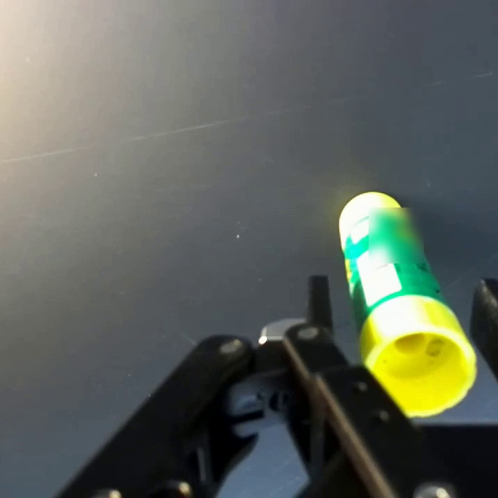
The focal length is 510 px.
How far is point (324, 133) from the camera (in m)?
0.22
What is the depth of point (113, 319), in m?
0.26
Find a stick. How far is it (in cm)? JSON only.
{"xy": [405, 315], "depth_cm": 13.8}
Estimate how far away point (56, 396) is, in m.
0.28
